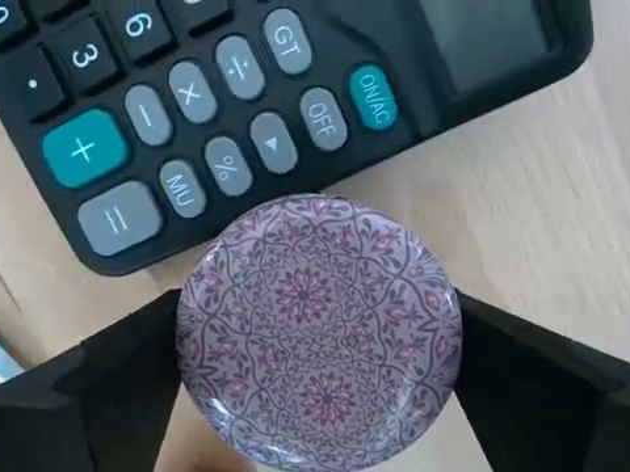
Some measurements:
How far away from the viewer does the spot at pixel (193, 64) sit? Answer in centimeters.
The spot at pixel (193, 64) has a depth from the camera of 11.0 centimeters.
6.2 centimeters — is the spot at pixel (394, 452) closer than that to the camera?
No
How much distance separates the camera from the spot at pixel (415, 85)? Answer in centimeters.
Looking through the camera, the spot at pixel (415, 85) is about 11.1 centimeters away.
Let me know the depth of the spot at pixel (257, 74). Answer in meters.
From the viewpoint of this photo, the spot at pixel (257, 74) is 0.110 meters away.
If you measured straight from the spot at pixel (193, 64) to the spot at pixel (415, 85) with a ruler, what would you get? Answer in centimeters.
As the crow flies, the spot at pixel (193, 64) to the spot at pixel (415, 85) is 5.8 centimeters.
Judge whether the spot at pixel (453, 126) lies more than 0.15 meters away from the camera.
No
